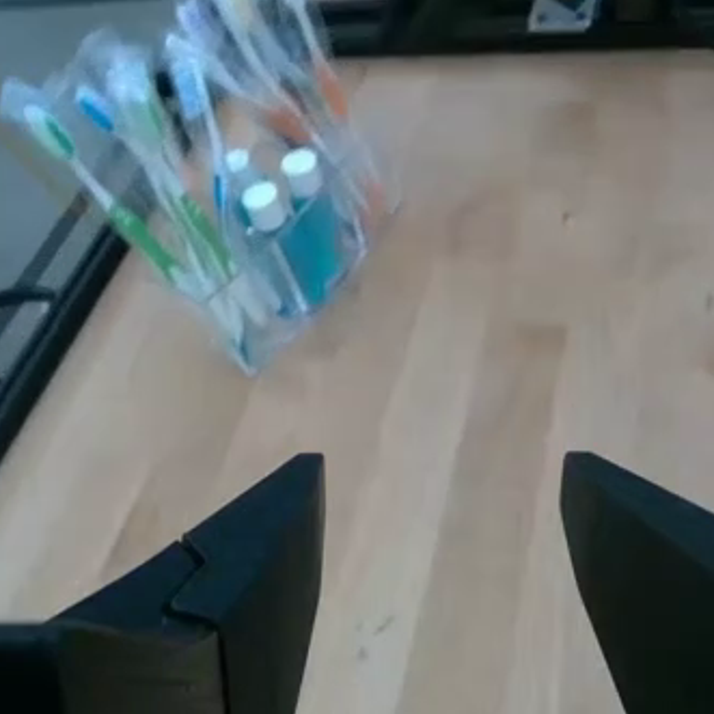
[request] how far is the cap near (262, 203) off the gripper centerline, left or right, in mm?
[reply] 78 millimetres left to line up with the cap near (262, 203).
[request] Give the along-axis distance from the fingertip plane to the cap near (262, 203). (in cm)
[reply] Approximately 32 centimetres.
